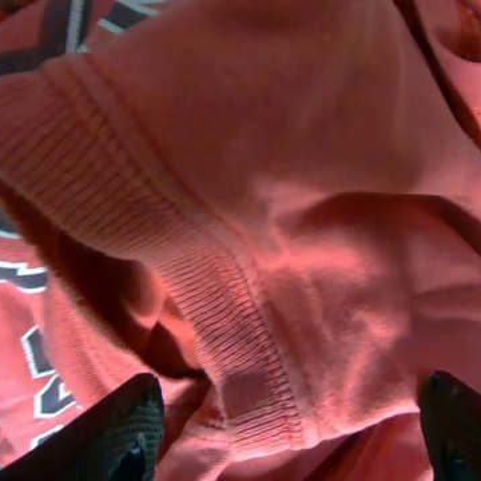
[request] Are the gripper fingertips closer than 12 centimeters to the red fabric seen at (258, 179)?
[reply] Yes.
